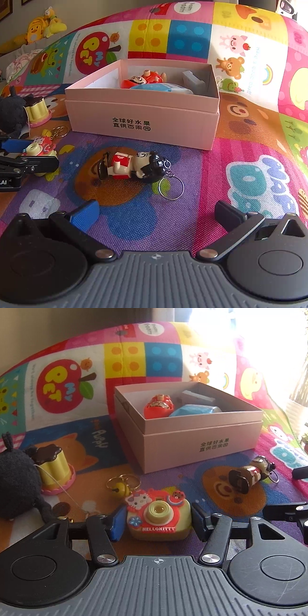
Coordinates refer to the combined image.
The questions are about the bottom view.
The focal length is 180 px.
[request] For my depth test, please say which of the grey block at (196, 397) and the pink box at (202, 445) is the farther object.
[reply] grey block
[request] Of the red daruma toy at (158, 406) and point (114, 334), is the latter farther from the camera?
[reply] yes
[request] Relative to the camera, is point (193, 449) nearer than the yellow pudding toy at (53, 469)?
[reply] no
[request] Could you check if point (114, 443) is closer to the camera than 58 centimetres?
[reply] yes
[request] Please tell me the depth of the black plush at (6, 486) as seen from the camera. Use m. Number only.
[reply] 0.122
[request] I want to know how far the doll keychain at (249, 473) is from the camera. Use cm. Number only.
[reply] 17.6
